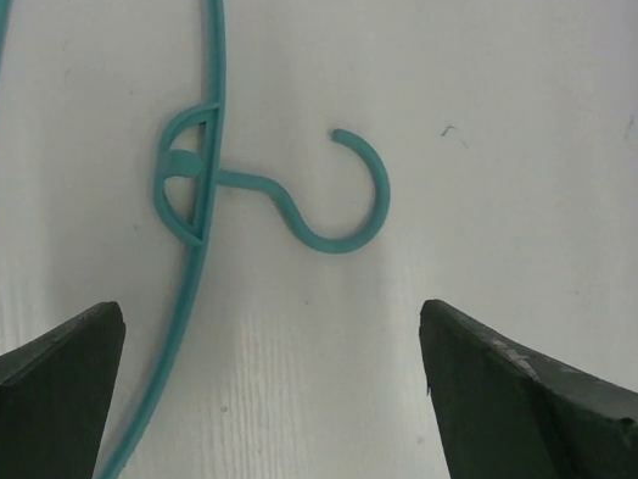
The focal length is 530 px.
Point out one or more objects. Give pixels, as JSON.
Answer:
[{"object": "teal hanger", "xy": [206, 216]}]

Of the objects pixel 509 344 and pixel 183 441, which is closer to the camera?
pixel 509 344

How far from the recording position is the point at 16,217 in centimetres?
19.8

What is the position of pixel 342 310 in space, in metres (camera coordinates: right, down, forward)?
(0.011, 0.034, 0.252)

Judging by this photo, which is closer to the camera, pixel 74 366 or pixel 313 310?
pixel 74 366

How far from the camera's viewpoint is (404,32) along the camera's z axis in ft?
0.913

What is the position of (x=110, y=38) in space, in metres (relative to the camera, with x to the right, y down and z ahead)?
(-0.089, -0.086, 0.218)

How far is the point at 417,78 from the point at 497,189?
0.244ft

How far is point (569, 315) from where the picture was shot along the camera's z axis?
308 mm

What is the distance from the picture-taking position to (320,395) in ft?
0.799

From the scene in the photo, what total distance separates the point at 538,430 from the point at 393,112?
0.210 m

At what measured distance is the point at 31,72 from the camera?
0.204 metres

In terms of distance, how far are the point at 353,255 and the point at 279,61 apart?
99mm

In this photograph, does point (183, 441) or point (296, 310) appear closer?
point (183, 441)

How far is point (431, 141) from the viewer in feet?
0.917

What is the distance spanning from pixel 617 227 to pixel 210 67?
0.840 feet

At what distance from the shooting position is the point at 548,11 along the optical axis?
320mm

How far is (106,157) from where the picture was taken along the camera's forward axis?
8.41 inches
